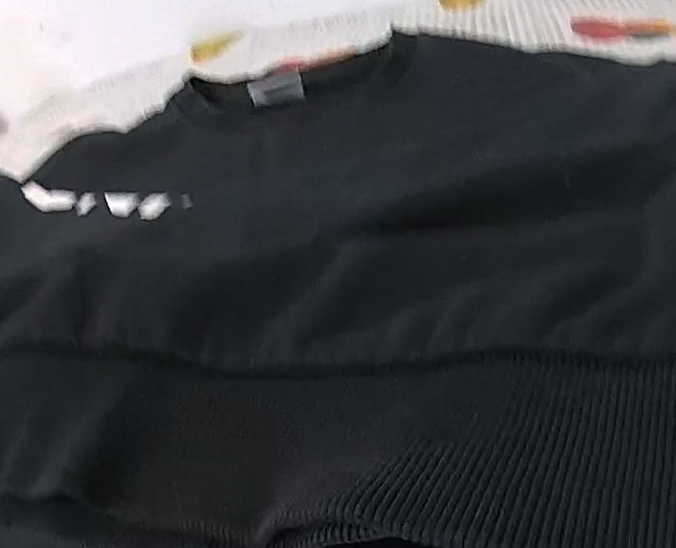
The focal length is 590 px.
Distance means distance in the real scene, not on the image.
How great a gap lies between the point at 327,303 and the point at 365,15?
40.3 cm

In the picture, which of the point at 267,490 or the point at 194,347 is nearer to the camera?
the point at 267,490

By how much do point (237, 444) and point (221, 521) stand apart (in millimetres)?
24

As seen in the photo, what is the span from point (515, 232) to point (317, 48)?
0.34m

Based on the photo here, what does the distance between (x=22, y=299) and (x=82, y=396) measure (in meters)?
0.07

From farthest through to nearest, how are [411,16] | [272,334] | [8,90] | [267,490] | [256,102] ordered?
[8,90]
[411,16]
[256,102]
[272,334]
[267,490]

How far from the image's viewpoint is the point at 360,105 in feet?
1.12

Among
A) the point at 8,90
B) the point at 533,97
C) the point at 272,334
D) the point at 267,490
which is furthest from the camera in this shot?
the point at 8,90

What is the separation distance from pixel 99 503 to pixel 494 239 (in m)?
0.16

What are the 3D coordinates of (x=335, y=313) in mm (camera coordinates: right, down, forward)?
(-1, 13, 190)

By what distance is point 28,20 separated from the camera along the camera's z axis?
0.56 m

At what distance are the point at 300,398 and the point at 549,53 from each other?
0.26 m

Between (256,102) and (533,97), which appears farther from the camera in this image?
(256,102)

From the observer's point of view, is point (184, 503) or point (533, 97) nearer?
point (184, 503)

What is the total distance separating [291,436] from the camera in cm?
16.6

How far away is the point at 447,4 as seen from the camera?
483 mm

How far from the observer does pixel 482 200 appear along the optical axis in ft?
0.70

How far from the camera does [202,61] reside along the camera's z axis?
53.9cm

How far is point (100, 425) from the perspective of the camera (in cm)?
18.2

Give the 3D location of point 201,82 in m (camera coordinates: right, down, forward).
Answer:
(-0.105, -0.143, 0.421)

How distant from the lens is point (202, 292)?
208mm

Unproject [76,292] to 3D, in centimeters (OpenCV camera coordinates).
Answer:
(-10.6, 0.4, 22.1)

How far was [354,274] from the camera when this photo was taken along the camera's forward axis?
19.8cm
